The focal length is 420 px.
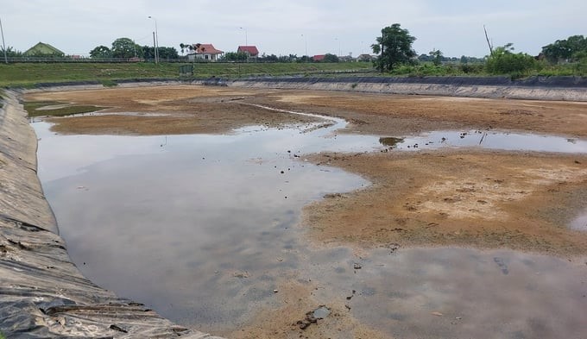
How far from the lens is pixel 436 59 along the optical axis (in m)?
69.9

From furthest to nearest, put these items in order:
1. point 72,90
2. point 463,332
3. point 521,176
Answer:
point 72,90, point 521,176, point 463,332

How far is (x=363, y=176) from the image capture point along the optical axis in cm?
1341

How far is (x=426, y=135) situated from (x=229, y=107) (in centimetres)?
1931

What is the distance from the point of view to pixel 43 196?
11719 millimetres

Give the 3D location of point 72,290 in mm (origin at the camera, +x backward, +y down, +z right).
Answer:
(-6086, 1772, -3233)

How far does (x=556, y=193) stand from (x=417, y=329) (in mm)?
7736

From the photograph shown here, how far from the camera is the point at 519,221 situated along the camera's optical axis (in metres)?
9.42

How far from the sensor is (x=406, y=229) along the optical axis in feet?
30.1

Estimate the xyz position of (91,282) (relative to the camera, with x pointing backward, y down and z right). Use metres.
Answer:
(-7.02, 1.91, -3.41)

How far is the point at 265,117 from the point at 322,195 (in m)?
17.7

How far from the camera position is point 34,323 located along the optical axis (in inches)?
171

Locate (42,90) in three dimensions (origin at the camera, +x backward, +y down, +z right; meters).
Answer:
(-53.28, -10.19, -32.18)

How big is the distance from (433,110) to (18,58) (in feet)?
233

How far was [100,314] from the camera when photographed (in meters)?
5.30

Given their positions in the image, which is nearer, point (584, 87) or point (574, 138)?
point (574, 138)

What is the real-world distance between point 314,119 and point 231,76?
1877 inches

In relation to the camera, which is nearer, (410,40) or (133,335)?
(133,335)

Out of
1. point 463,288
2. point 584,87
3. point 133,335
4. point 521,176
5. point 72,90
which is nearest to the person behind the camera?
point 133,335

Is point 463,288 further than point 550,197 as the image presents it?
No

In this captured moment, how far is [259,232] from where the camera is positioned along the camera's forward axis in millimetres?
9273

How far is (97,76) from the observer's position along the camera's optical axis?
6531cm

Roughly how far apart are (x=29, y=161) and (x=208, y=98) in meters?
28.7
